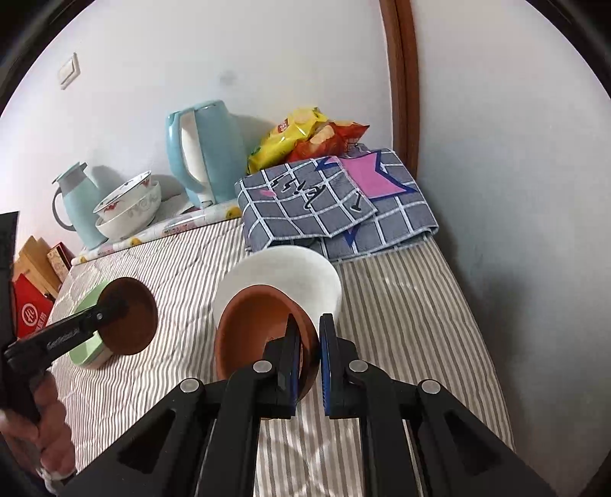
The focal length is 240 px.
Prompt: Please tell me the depth of the terracotta bowl at (x=256, y=329) as seen from the camera. Roughly is fine. Tell me briefly.
Response: Somewhere near 129 mm.

Prompt: Please tell me the depth of the spot at pixel (x=286, y=400) as seen from the camera. Roughly is fine. Tell me briefly.
Response: Somewhere near 64 mm.

Prompt: Please tell me the depth of the striped cloth at (x=401, y=324) as seen from the camera. Roughly is fine. Tell me briefly.
Response: Somewhere near 234 mm.

Prompt: Please tell me the depth of the spot at pixel (x=371, y=305) as seen from the camera. Roughly is fine. Tell me briefly.
Response: Somewhere near 255 mm.

Prompt: Please tell me the depth of the spot at pixel (x=148, y=248) as seen from the camera. Roughly is fine. Tell me briefly.
Response: Somewhere near 397 mm.

